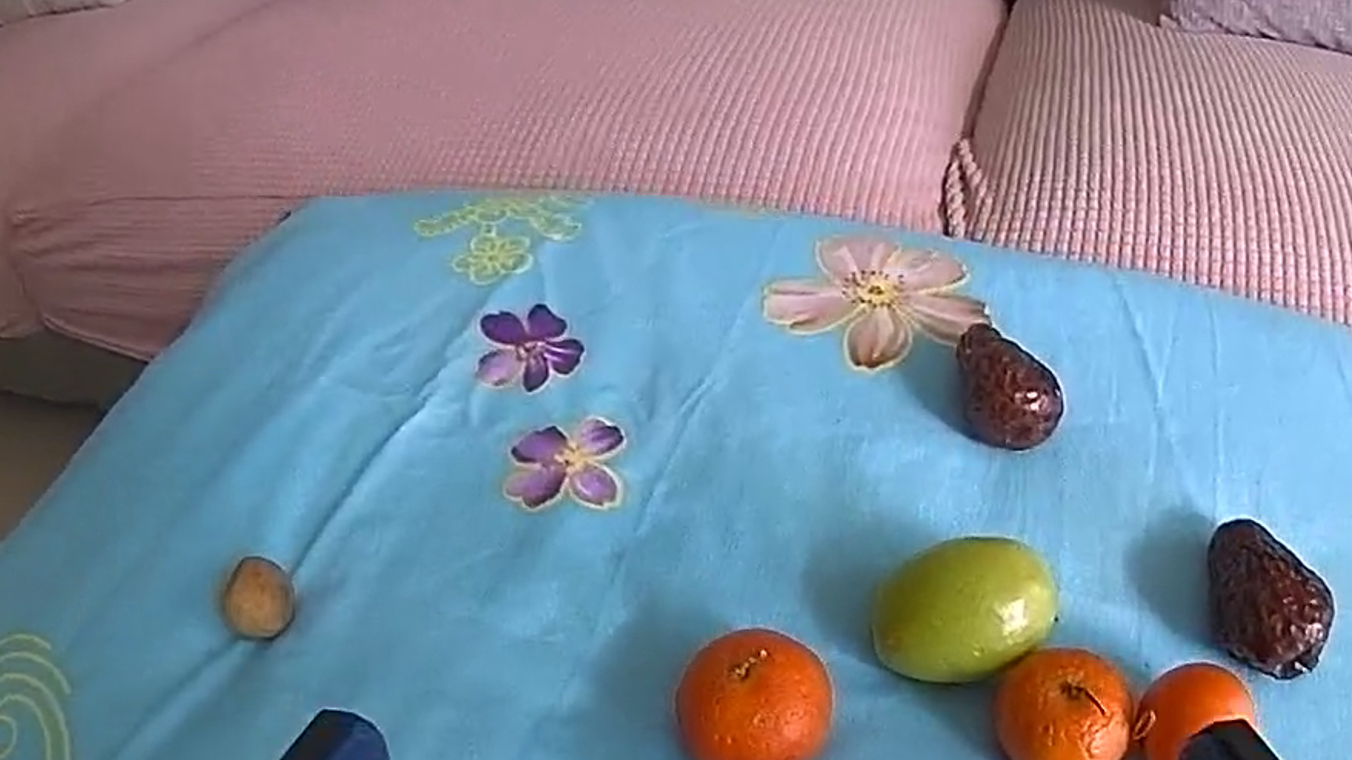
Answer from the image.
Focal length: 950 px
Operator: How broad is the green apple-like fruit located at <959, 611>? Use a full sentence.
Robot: To fit around the green apple-like fruit located at <959, 611>, the fingers should spread 5.1 centimetres.
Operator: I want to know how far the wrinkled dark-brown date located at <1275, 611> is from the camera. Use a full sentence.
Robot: From the lens, the wrinkled dark-brown date located at <1275, 611> is about 23.3 centimetres away.
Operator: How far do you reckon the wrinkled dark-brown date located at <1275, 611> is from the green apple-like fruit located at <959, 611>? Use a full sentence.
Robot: Measured point to point, the wrinkled dark-brown date located at <1275, 611> and the green apple-like fruit located at <959, 611> are 9.1 centimetres apart.
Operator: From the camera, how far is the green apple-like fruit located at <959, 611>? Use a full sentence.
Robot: The distance between the lens and the green apple-like fruit located at <959, 611> is 23.8 centimetres.
